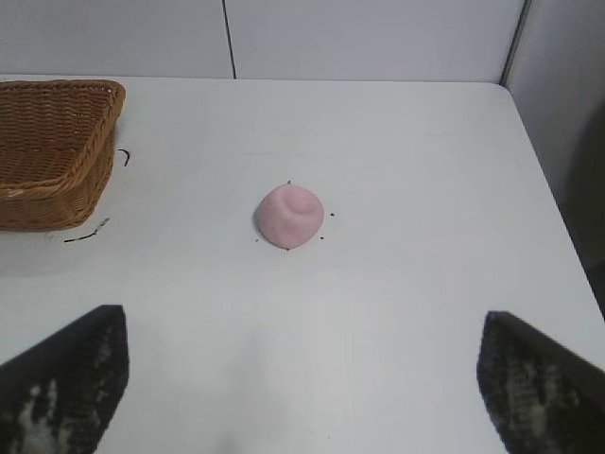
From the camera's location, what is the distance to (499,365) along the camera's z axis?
0.367 ft

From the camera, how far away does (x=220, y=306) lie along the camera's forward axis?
0.424 m

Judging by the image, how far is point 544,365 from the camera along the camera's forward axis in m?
0.095

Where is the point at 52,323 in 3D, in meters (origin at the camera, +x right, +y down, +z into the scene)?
(-0.213, 0.090, 0.413)

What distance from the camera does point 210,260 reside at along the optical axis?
46.3cm

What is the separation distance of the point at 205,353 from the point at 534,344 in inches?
12.93

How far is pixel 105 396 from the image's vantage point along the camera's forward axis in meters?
0.108

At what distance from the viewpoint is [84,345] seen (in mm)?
98

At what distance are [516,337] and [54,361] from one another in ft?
0.303

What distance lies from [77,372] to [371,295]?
35.7cm

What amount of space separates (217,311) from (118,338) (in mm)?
313

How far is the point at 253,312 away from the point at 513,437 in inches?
12.92

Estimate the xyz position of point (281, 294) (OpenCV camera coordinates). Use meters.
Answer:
(-0.022, 0.070, 0.434)

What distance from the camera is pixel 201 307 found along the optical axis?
1.389 ft

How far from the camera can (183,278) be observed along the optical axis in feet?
1.465

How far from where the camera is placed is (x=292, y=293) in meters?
0.435

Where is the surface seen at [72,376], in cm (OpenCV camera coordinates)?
(-4.5, 3.1, 9.3)
